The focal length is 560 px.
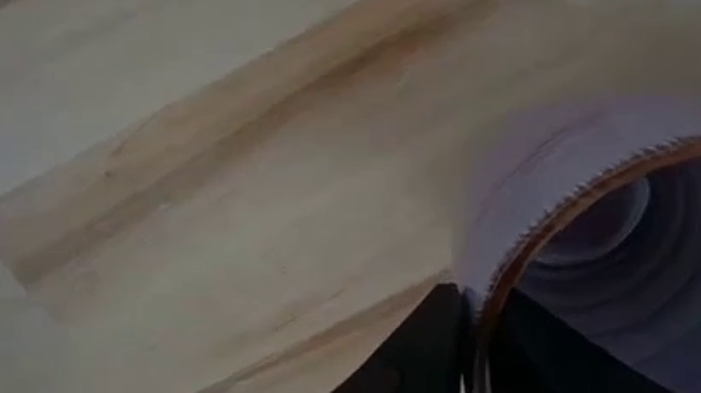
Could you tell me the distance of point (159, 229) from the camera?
19.1 centimetres

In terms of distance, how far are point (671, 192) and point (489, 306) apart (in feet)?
0.301

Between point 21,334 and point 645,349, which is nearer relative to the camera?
point 645,349

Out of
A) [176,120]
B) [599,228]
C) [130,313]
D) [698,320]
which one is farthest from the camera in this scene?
[130,313]

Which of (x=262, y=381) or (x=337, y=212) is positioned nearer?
(x=337, y=212)

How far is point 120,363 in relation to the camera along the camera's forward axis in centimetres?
20.8

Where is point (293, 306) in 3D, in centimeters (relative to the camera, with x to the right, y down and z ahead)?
(-2.0, 3.9, 20.0)

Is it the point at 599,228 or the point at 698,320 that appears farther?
the point at 599,228

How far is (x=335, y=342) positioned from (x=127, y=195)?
3.40 inches

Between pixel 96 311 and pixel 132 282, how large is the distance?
17 mm

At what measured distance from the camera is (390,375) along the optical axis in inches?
2.62

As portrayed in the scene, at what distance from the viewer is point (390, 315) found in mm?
201

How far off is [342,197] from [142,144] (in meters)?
0.064

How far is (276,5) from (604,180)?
0.392 ft

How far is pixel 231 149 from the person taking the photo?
0.597 feet

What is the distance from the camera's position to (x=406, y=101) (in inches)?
6.92

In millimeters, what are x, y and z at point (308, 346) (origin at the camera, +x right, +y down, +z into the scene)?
(-15, 55, 205)

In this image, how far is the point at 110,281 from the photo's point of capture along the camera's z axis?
0.197 meters

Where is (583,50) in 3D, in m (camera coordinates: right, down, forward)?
(0.074, -0.047, 0.169)

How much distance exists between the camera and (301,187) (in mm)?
186

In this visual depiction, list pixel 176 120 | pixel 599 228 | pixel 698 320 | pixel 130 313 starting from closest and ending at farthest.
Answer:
pixel 698 320, pixel 599 228, pixel 176 120, pixel 130 313

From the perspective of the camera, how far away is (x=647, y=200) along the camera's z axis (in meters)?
0.153

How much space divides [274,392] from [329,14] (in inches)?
5.39
